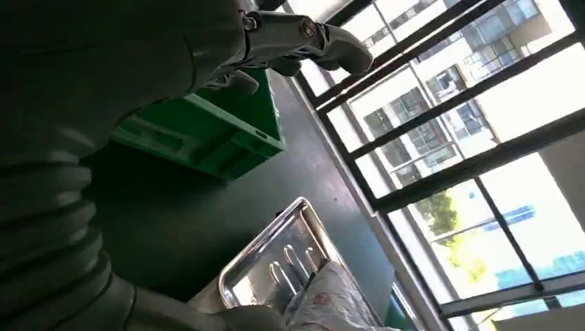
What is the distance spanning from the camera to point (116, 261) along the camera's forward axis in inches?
10.36

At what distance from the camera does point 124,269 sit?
265 millimetres

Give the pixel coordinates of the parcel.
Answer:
(331,303)

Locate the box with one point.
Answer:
[207, 132]

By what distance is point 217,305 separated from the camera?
0.838ft
